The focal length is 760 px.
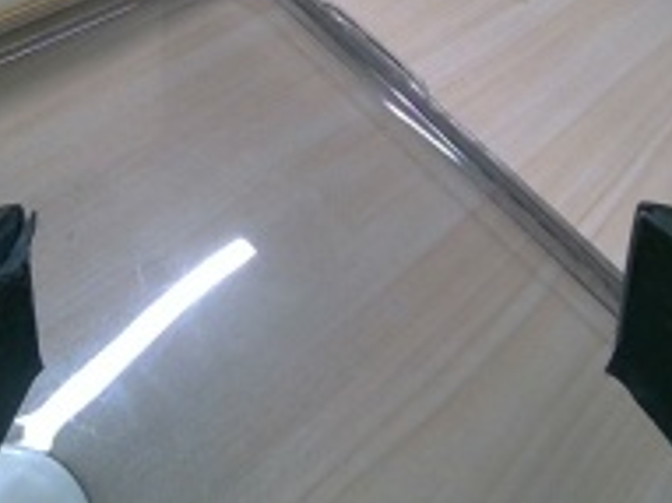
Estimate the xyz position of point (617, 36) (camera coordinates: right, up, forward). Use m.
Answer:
(0.094, 0.073, 0.263)

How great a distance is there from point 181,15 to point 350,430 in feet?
0.391

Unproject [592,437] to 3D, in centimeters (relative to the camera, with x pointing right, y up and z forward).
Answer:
(5.6, -4.1, 17.9)

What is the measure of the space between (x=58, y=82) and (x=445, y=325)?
11.0cm

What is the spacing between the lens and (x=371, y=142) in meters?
0.203

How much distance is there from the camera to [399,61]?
0.222 m

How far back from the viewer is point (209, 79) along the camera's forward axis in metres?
0.196

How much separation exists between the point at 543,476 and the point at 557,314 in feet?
0.135

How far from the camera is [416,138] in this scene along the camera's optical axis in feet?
0.687

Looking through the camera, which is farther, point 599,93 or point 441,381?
point 599,93

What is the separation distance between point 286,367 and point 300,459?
0.019m

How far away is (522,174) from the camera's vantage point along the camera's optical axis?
21.7cm

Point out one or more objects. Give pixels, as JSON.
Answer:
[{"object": "clear lid", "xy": [353, 128]}]

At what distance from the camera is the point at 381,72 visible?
217mm

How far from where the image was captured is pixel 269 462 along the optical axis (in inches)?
6.00

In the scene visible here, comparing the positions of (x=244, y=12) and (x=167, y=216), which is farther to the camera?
(x=244, y=12)

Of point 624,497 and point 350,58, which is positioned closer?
point 624,497

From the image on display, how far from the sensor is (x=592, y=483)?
173mm
